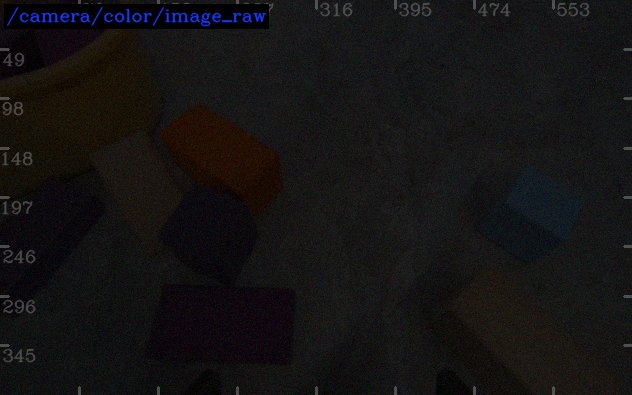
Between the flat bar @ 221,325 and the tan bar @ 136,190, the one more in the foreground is the flat bar.
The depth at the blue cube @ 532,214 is 13.7 cm.
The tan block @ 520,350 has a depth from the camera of 10.8 cm.
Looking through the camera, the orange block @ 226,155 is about 15.5 cm away.
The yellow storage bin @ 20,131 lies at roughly 14.3 cm from the camera.
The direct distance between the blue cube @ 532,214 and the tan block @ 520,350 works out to 6.0 cm.
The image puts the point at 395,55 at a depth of 24.1 cm.
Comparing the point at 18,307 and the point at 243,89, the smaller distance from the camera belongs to the point at 18,307.
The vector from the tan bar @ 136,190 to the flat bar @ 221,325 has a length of 8.3 cm.
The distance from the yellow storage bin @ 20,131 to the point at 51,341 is 9.0 cm.
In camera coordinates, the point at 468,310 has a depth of 11.6 cm.
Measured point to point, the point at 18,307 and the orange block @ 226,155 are 11.5 cm apart.
